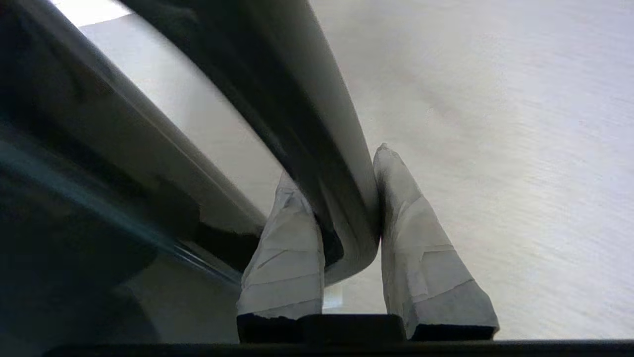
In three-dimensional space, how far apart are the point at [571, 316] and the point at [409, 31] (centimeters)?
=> It's about 29 cm.
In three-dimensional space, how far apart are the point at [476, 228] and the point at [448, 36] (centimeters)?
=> It's about 20 cm.
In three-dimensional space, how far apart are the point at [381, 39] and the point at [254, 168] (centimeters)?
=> It's about 19 cm.
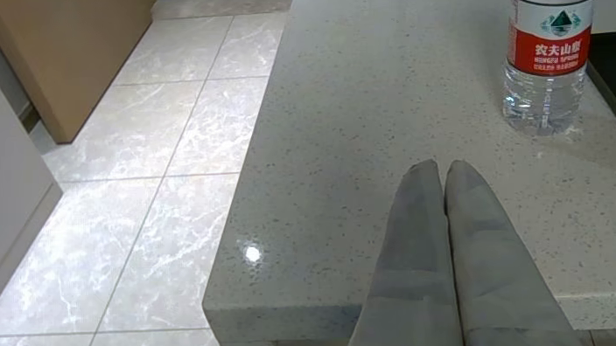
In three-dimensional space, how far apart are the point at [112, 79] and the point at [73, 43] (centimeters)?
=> It's about 30 cm.
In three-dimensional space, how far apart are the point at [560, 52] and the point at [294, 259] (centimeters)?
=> It's about 27 cm.
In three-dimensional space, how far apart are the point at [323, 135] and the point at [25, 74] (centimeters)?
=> It's about 180 cm.
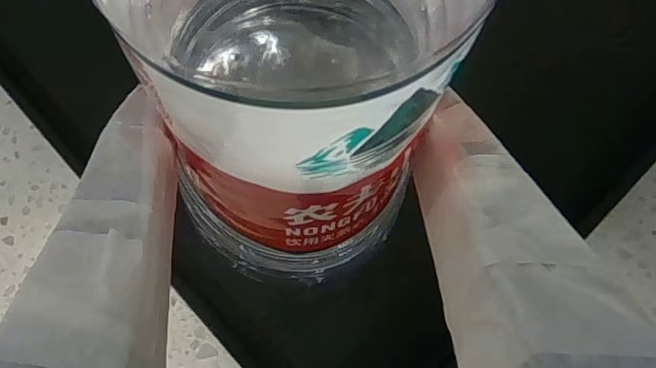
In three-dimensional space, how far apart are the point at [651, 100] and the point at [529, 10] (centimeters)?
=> It's about 5 cm.
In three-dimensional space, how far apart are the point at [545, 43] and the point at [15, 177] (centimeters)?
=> It's about 20 cm.
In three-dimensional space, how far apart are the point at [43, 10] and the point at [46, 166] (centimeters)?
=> It's about 7 cm.
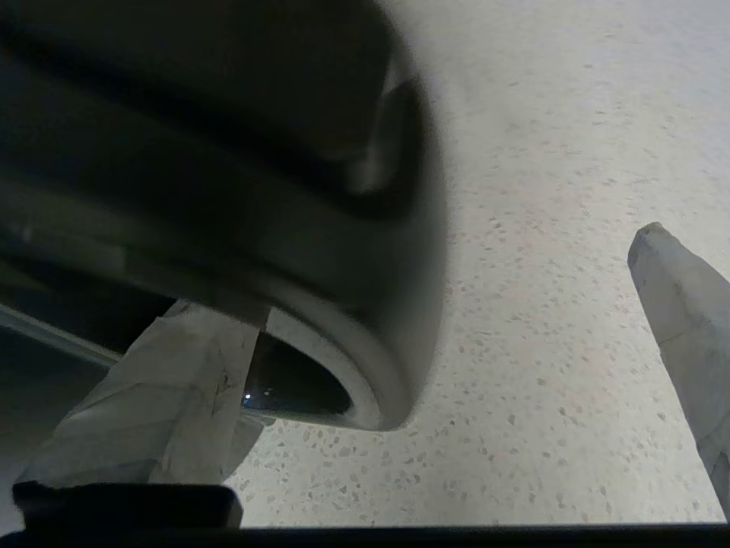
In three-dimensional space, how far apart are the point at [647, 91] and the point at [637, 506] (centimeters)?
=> It's about 25 cm.
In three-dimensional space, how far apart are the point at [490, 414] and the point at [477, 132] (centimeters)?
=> It's about 16 cm.
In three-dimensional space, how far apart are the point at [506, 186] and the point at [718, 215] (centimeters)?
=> It's about 13 cm.
